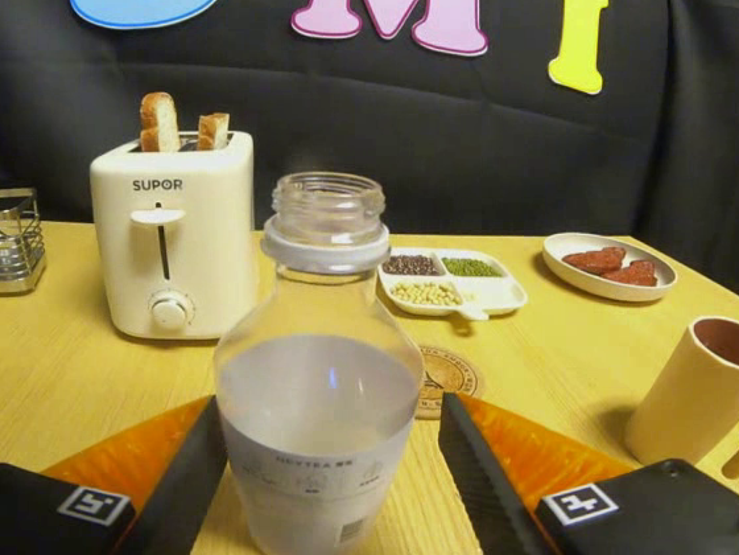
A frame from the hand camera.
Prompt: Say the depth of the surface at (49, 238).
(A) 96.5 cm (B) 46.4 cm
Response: B

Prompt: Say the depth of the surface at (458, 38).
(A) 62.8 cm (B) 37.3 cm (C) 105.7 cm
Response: A

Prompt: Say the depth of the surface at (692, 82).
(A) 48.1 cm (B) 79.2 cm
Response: B

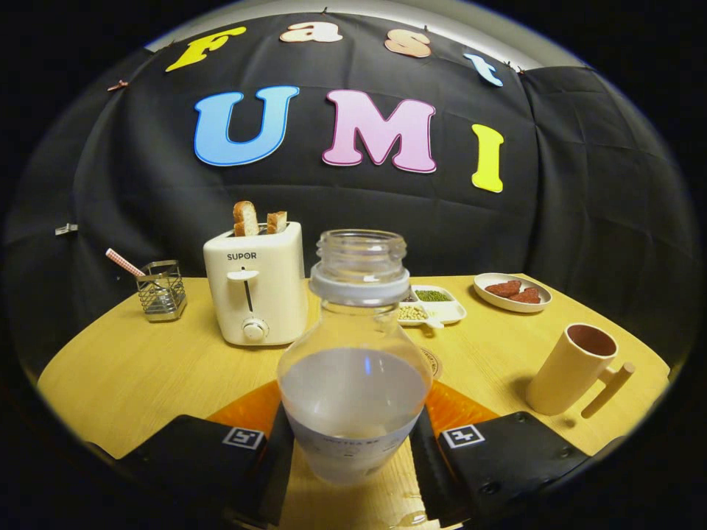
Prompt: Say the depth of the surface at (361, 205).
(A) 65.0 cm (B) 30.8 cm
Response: A

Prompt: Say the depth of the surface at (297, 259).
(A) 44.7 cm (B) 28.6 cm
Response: B

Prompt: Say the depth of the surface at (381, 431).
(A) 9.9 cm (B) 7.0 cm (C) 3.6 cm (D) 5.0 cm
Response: B

